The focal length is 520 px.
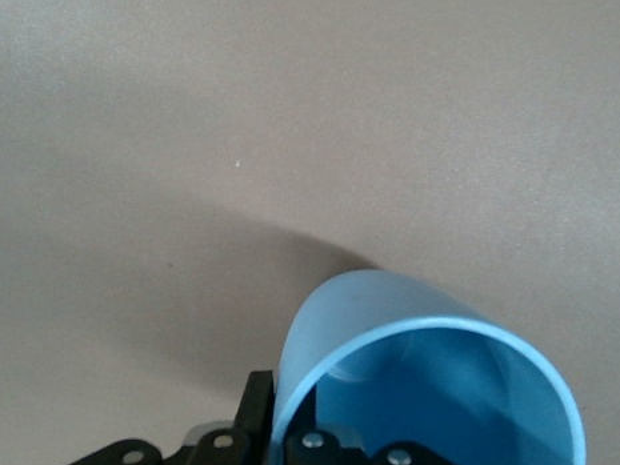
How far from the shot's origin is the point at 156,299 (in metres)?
0.214

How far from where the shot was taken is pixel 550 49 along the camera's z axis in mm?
199

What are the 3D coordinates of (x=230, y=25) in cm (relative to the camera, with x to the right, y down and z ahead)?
(-3.1, -7.9, 19.7)

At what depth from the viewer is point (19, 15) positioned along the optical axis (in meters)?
0.195

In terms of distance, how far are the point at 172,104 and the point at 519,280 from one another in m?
0.158

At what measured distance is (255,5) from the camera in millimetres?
195

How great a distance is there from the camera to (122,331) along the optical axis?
21.6 cm

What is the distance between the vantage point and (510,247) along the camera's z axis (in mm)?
212

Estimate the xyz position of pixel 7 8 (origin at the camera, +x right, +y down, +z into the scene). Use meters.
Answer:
(-0.115, -0.085, 0.195)

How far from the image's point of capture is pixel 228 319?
0.216 m

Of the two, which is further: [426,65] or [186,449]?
[426,65]

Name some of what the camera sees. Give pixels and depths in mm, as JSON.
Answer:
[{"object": "blue cup", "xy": [416, 396], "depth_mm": 200}]

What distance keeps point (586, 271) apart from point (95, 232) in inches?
7.98

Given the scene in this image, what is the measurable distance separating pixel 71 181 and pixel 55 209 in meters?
0.013

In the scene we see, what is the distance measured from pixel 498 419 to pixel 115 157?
16.8cm

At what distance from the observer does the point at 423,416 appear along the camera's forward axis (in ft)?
0.623

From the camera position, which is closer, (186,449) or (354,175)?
(186,449)

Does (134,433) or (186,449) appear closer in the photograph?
(186,449)
